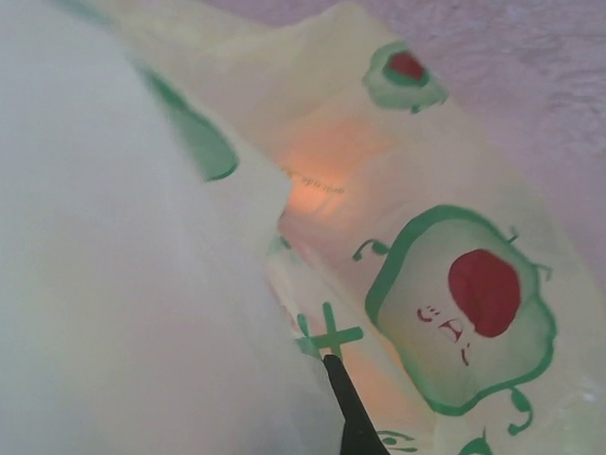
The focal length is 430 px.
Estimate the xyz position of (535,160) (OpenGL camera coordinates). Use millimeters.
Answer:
(122, 35, -222)

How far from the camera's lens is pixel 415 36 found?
24.8cm

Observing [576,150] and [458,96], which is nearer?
[576,150]

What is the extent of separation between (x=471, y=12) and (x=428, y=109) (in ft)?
0.194

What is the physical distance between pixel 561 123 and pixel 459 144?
5.2cm

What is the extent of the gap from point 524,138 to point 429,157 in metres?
0.051

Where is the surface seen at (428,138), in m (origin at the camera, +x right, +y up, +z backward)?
(0.068, 0.048, -0.232)

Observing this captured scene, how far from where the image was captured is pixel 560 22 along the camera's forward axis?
0.708 feet

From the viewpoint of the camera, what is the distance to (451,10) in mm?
239

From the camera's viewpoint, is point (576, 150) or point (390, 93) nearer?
point (576, 150)

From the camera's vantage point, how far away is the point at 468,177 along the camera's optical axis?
0.218m

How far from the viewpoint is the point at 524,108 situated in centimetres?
22.4

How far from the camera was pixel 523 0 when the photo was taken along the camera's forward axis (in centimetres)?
22.3

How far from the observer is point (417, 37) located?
0.247m

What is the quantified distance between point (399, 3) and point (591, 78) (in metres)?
0.112

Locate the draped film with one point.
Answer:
(458, 302)

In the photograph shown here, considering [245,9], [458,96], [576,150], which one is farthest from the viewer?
[245,9]

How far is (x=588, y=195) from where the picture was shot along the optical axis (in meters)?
0.212
